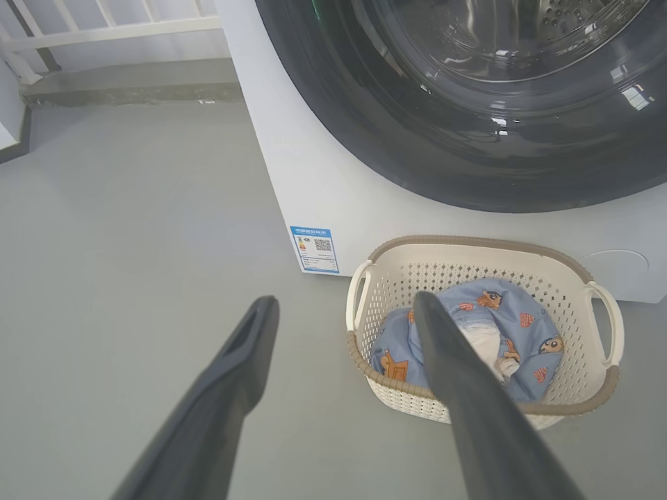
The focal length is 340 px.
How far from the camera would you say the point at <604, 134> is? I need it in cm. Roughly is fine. 29 centimetres
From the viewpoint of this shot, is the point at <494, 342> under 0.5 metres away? yes
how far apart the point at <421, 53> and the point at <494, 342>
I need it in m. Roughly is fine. 0.33 metres
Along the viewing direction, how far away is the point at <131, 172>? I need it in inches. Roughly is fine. 38 inches
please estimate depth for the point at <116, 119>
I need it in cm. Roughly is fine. 121 centimetres
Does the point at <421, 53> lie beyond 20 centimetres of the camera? yes
